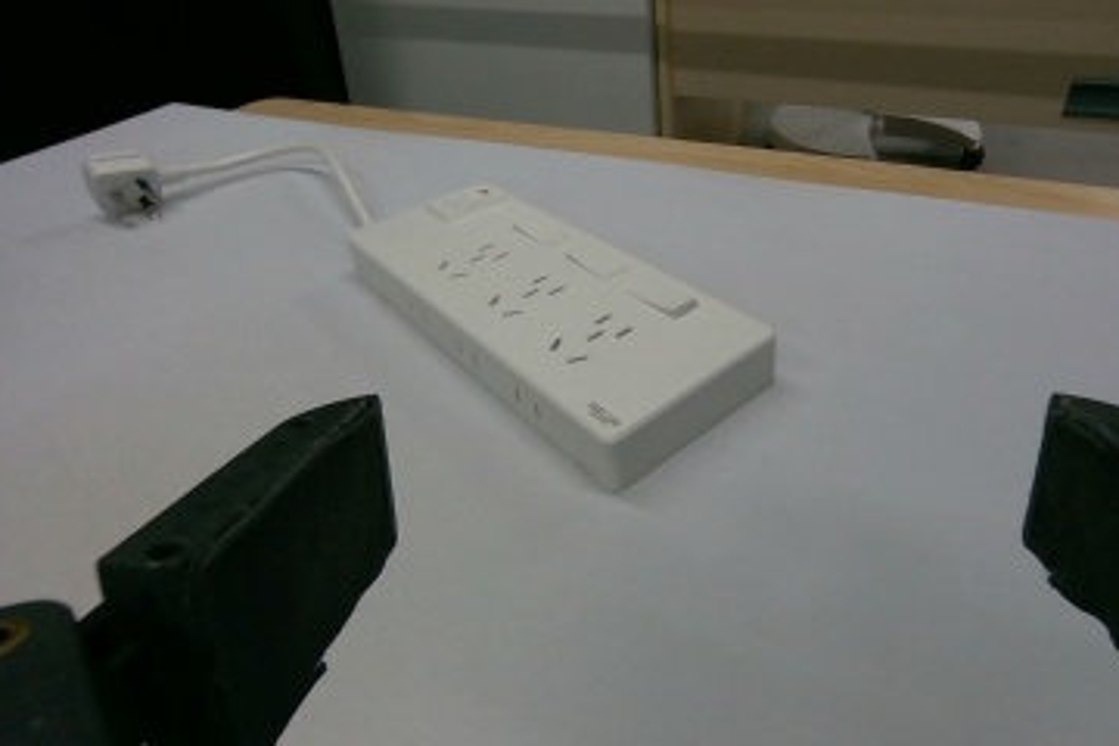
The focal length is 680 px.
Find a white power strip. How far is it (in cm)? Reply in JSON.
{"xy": [620, 359], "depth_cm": 25.0}
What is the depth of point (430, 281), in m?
0.30
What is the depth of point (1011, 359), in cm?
27.6
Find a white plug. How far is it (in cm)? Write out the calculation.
Location: (119, 175)
Edge pixels: (122, 153), (122, 216)
Span in the image = 216 - 153 = 63 px
Physical span ~ 3.9 cm
Depth = focal length * physical span / span in the image = 680 * 3.9 / 63 = 42.1 cm
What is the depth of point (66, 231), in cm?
42.3
